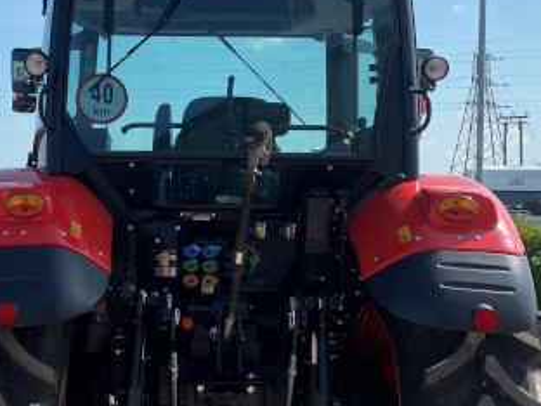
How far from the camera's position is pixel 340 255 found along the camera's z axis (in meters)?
4.19

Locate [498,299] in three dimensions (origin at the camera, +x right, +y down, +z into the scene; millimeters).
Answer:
(802, 342, 3523)

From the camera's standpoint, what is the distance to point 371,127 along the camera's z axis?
13.8 feet

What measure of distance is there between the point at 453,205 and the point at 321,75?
88 cm

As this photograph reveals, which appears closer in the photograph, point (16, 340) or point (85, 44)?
point (16, 340)

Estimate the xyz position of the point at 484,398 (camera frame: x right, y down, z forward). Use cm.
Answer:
(76, 70, 356)

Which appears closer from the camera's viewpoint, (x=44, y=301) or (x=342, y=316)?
(x=44, y=301)

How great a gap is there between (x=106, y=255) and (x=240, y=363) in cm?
70

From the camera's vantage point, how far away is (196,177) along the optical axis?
415 centimetres

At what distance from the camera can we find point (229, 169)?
4.15 metres

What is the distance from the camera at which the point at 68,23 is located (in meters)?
4.00

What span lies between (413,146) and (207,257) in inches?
39.5

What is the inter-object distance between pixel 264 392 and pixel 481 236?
105 cm

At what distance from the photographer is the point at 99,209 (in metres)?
3.92

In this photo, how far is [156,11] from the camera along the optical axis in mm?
4063

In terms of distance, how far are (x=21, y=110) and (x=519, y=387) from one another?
2.44 m

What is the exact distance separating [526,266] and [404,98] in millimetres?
904

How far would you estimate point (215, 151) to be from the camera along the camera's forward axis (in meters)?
4.08

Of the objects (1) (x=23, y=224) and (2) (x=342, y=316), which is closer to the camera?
(1) (x=23, y=224)

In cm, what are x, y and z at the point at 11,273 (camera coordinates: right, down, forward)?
(-94, 26, 336)

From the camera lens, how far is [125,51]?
406 centimetres
